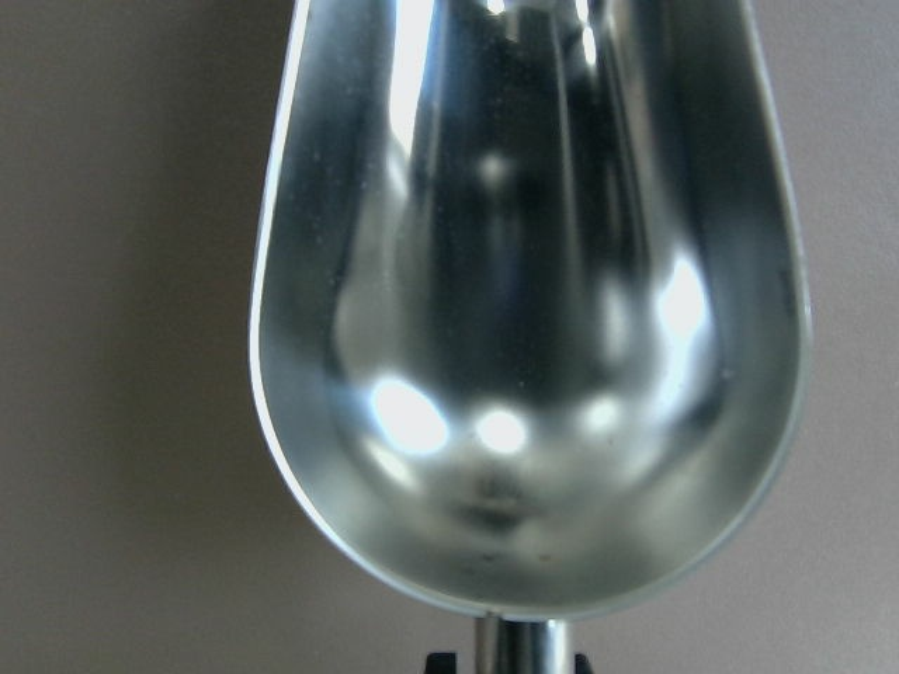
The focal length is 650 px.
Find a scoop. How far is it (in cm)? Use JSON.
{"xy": [528, 315], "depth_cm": 14.5}
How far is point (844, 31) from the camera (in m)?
0.148
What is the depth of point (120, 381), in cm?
15.9
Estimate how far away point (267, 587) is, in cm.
17.8
